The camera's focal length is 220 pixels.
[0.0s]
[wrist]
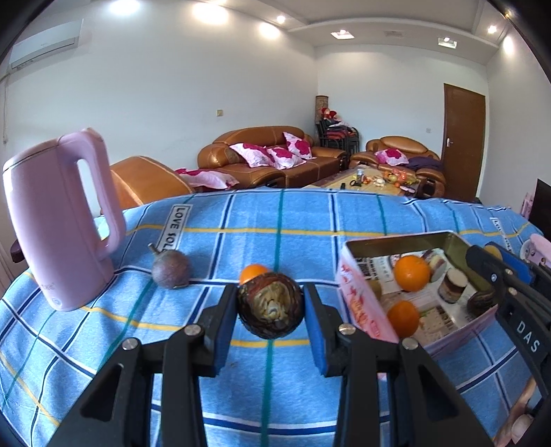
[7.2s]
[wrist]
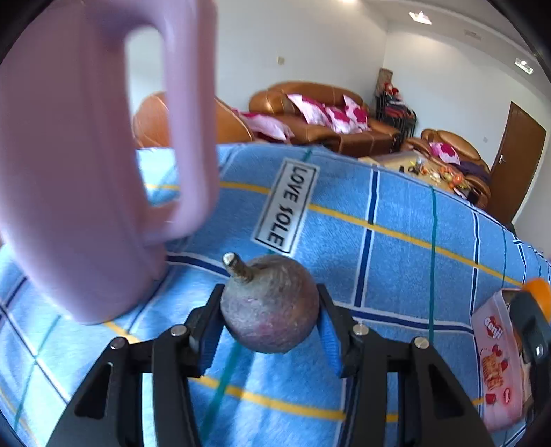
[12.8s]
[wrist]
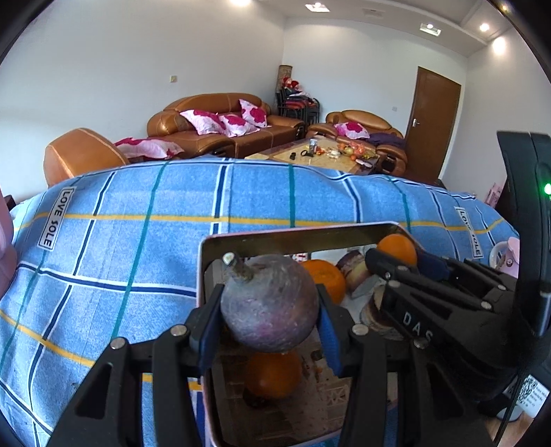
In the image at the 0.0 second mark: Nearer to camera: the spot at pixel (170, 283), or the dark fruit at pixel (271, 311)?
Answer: the dark fruit at pixel (271, 311)
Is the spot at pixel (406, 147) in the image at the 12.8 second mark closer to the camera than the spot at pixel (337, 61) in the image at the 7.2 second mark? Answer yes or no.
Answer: no
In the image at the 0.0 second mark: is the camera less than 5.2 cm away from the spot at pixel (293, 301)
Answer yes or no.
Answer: no
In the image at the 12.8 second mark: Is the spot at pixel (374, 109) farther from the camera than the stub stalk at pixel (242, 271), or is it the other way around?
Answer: the spot at pixel (374, 109)
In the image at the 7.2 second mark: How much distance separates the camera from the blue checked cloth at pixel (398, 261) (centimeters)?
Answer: 16.6 cm
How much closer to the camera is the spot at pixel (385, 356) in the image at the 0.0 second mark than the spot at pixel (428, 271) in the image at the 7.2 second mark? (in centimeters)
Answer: 10.1 cm
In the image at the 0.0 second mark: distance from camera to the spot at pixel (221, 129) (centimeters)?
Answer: 244.7 cm
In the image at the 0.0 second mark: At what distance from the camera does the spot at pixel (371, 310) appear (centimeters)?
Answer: 15.1 cm
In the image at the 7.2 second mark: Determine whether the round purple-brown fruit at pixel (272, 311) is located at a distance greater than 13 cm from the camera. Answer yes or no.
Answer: no
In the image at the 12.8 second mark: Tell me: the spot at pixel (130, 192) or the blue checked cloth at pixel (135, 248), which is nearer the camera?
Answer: the blue checked cloth at pixel (135, 248)
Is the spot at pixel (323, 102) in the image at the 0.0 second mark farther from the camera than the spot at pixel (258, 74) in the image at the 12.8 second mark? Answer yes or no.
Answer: yes
